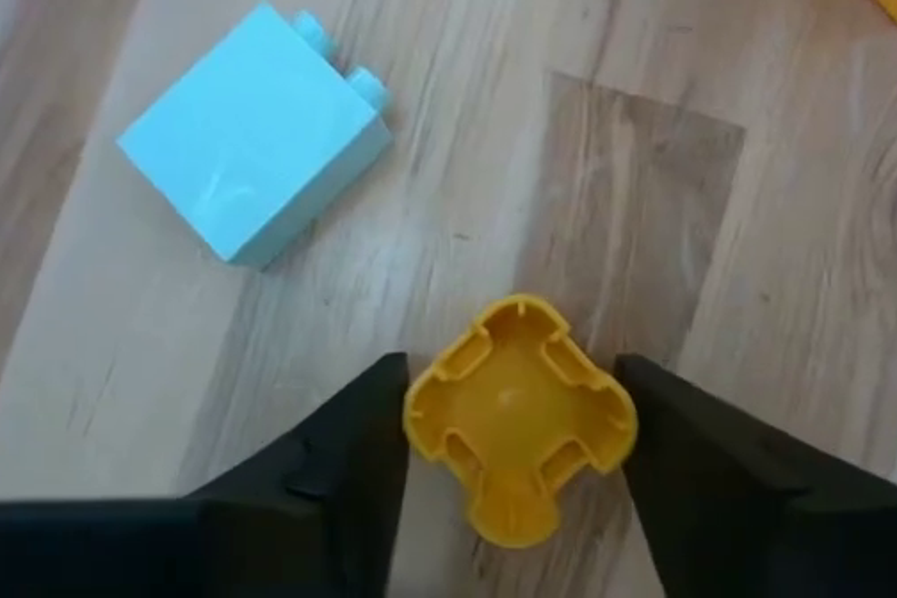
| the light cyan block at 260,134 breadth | 0.038 metres. |
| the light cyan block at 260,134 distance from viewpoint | 0.105 metres. |
